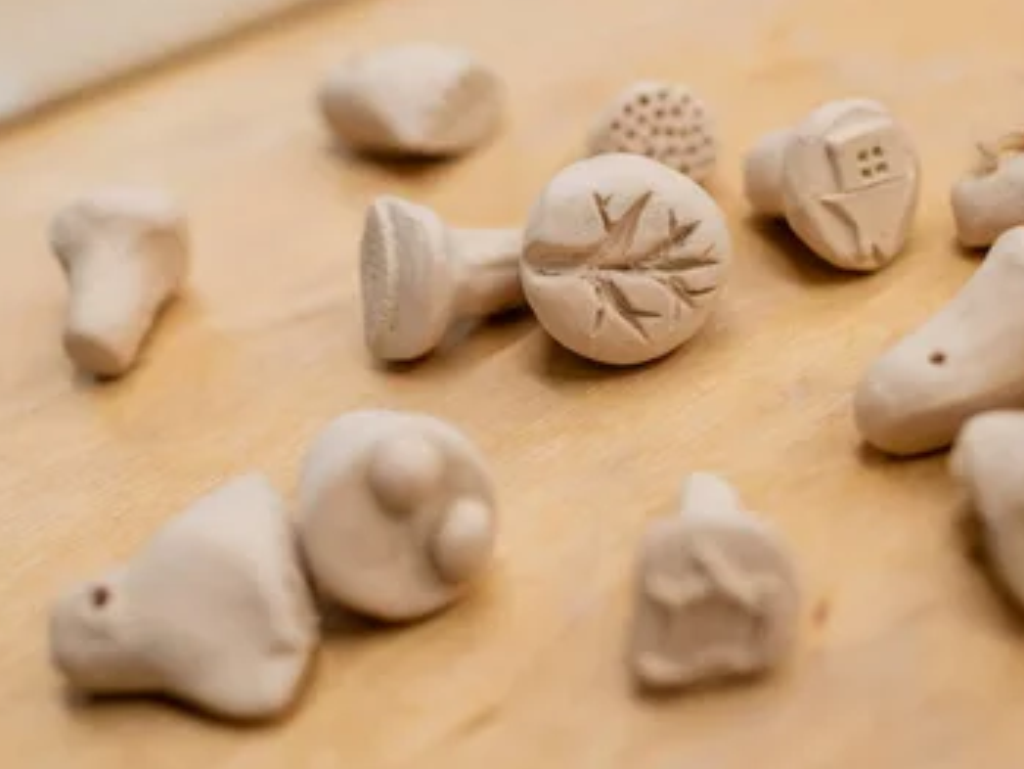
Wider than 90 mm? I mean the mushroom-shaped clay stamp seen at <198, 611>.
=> Nope
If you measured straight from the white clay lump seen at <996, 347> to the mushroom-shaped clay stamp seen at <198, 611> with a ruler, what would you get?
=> roughly 155 mm
